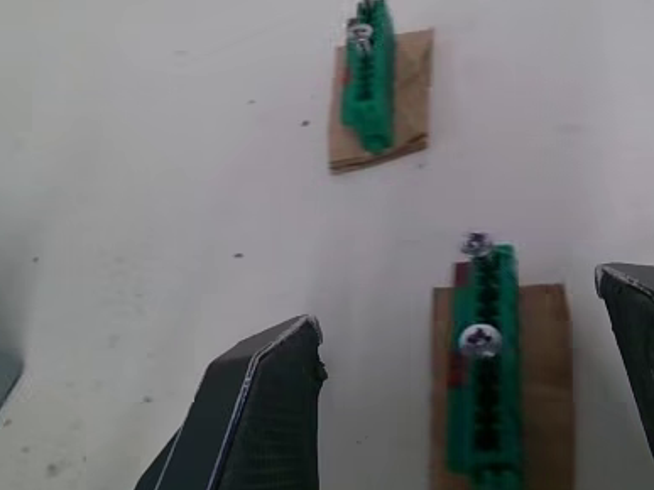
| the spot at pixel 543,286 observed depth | 12 centimetres |
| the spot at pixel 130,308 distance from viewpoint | 16 centimetres |
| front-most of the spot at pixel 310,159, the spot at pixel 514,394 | the spot at pixel 514,394 |
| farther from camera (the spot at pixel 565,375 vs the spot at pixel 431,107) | the spot at pixel 431,107 |
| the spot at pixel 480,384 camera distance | 10 centimetres |
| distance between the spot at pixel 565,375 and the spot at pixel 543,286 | 2 centimetres |
